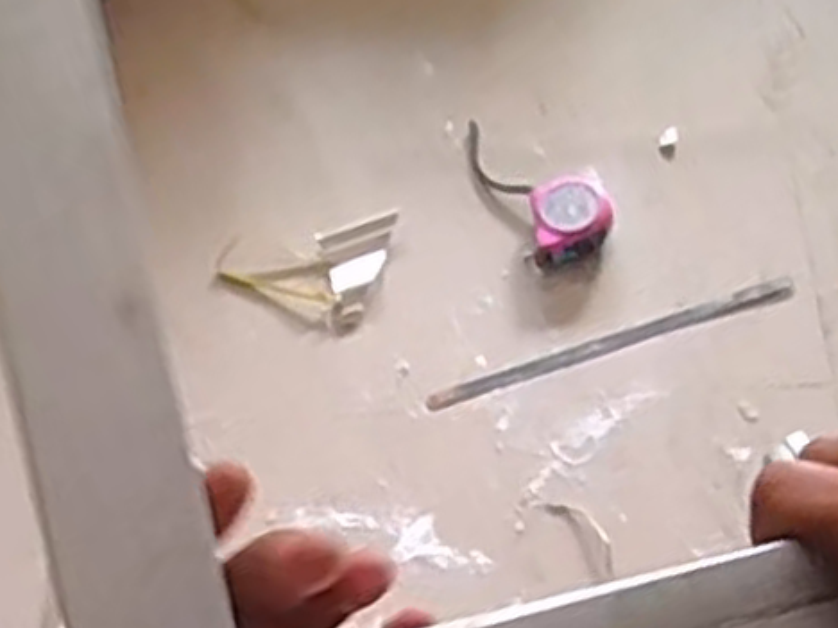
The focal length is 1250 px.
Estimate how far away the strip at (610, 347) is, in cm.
98.8
